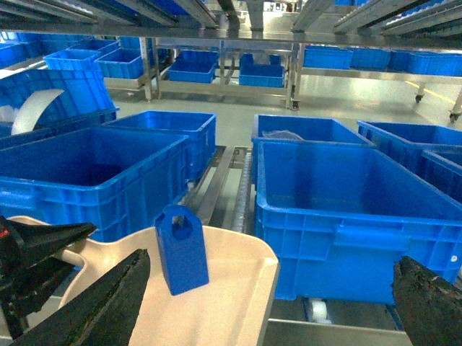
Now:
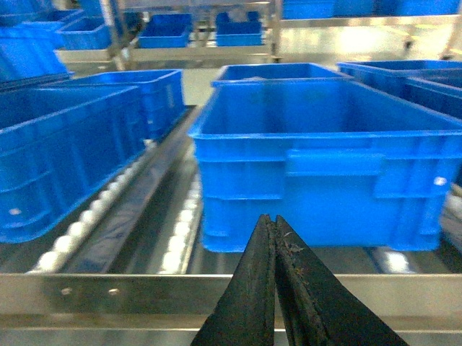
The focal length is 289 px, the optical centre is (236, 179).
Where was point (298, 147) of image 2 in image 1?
[344, 223]
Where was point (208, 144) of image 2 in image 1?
[273, 214]
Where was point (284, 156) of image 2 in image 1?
[332, 229]
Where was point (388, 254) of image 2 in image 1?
hidden
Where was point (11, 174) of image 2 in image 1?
[105, 218]
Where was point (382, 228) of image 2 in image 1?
hidden
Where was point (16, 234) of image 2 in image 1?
hidden
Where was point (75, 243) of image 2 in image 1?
hidden
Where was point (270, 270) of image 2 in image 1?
on the gripper
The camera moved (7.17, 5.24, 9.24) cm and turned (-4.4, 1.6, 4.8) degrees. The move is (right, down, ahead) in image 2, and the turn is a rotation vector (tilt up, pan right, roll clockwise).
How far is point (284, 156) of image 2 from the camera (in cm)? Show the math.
In image 1: (332, 229)
Lens distortion: small
Without the rotation = (332, 229) rotated by (4.4, -1.6, -4.8) degrees = (325, 198)
Parallax in y = 198 − 156 = 42 px
Pixels from centre = 198 − 179 = 19 px
Depth = (focal length × move down − pixels from centre × move ahead) / parallax = (289 × 5.24 − 19 × 9.24) / 42 = (1514.36 − 175.56) / 42 = 1338.8 / 42 = 31.9 cm
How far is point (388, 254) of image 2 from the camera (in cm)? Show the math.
In image 1: hidden, so can't triangulate
Depth by eye ≈ 36.1 cm
